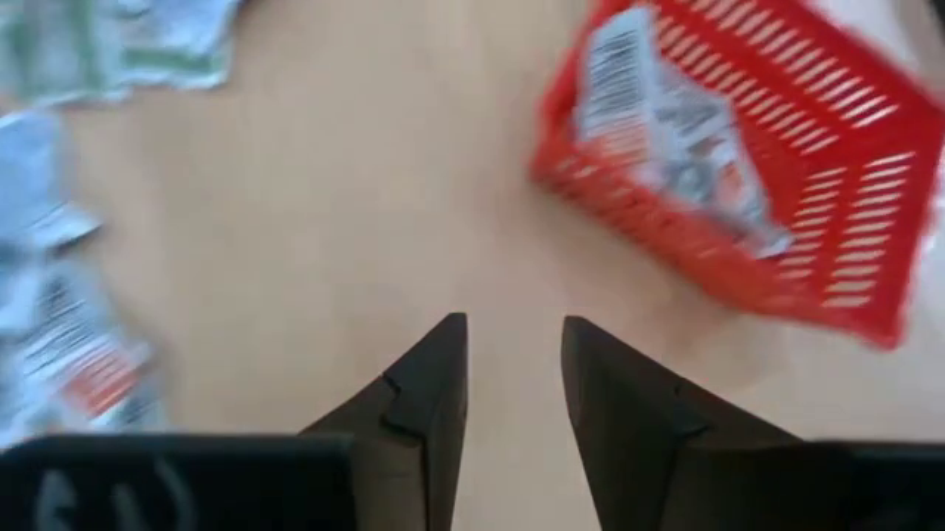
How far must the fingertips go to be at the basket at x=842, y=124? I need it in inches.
8.7 inches

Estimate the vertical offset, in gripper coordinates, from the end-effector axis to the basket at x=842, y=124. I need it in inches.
up by 1.6 inches

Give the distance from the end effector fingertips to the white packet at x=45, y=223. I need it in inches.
6.5 inches

